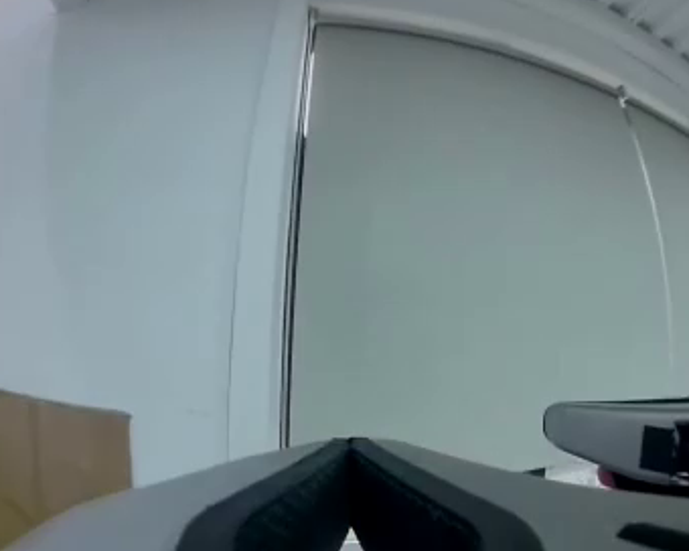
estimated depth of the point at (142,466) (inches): 23.7
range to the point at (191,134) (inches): 30.8
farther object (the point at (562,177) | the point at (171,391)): point at (562,177)
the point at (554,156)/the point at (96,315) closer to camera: point at (96,315)
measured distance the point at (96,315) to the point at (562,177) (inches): 66.8
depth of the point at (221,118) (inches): 31.5
